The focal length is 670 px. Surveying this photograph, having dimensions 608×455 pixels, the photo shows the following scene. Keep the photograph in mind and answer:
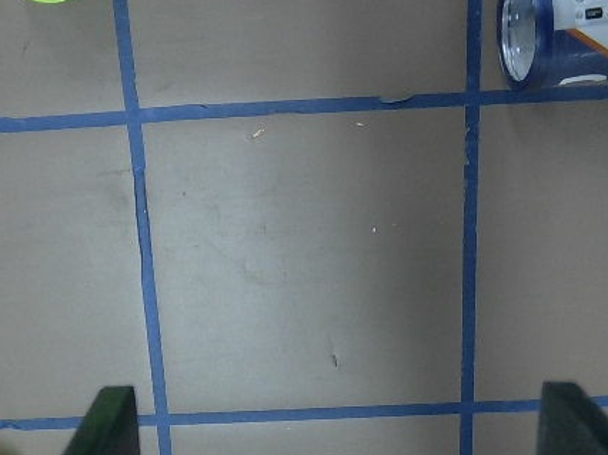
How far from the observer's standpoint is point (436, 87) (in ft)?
1.535

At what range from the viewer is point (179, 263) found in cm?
49.3

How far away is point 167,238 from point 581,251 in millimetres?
305

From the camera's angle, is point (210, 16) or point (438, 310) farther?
point (438, 310)

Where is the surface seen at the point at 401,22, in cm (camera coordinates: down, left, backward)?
(-14.0, -6.7, -45.7)

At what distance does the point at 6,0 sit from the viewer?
449mm

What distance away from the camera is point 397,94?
0.468 metres

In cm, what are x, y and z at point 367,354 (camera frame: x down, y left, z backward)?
(9.7, -4.9, -51.3)

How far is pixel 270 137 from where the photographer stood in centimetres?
47.3

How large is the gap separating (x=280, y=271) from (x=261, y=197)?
0.058 m

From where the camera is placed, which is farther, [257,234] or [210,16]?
[257,234]

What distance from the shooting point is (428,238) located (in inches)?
19.38

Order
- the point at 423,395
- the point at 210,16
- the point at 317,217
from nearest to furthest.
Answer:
the point at 210,16 → the point at 317,217 → the point at 423,395

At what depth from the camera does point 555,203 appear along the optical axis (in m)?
0.488

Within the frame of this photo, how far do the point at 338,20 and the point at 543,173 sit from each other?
181mm

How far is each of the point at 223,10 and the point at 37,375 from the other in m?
0.309

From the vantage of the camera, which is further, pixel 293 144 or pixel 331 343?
pixel 331 343

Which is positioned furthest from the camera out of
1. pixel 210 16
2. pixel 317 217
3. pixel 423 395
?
pixel 423 395

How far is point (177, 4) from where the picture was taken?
45.2 cm

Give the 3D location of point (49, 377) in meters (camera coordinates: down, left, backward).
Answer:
(0.116, 0.197, -0.512)

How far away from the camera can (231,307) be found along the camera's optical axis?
502 millimetres

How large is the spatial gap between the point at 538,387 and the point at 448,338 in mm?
84

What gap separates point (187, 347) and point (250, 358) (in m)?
0.049
